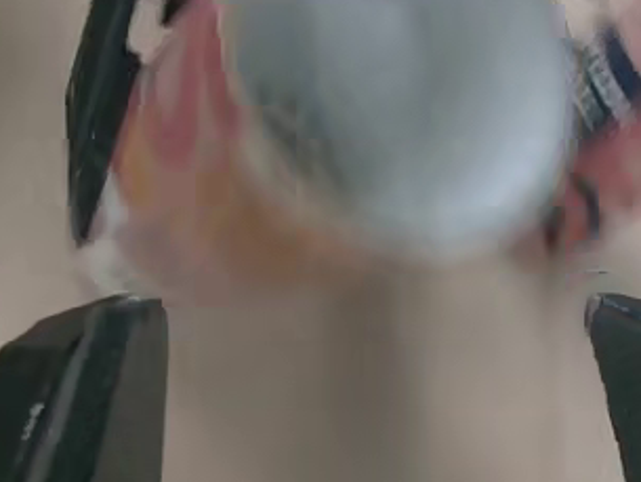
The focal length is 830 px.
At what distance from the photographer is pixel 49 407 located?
67 mm

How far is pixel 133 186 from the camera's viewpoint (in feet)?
0.635

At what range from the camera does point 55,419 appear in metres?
0.066

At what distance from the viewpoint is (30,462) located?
0.061 meters

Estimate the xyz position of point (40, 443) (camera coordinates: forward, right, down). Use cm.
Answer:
(6.3, -2.2, 1.6)

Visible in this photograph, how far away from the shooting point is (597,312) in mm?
101

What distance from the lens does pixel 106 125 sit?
19.9 centimetres

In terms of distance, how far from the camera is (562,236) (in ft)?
1.143

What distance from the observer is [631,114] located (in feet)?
1.014

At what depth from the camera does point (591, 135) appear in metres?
0.323
